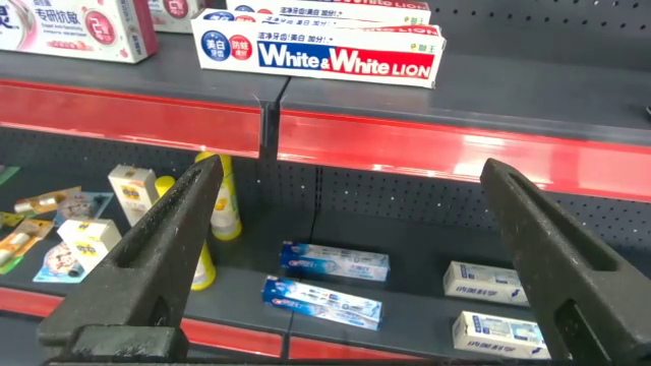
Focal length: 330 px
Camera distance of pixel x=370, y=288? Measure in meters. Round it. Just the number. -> 0.61
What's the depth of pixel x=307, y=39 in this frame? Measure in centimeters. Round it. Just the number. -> 28
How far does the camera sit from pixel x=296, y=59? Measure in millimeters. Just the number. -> 291
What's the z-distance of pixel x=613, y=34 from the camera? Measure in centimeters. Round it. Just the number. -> 45
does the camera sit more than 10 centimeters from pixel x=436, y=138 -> Yes
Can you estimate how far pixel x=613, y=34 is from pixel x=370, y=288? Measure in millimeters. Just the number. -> 526
